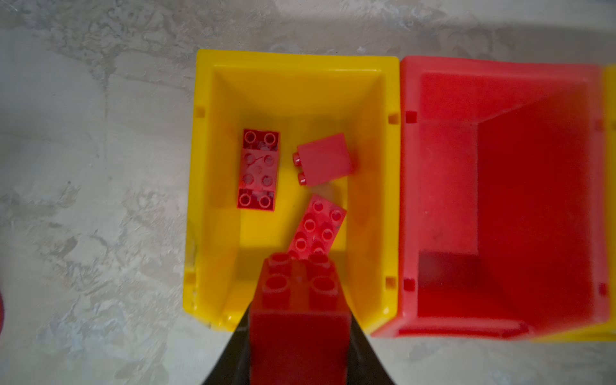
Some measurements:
### Tell me the distance between the spot at pixel 412,195 and the red brick at 300,309.
3.6 in

### Let me know the depth of the red brick at 300,309.
2.6 in

### Distance from the spot at pixel 98,38 to the spot at pixel 81,81?
1.7 in

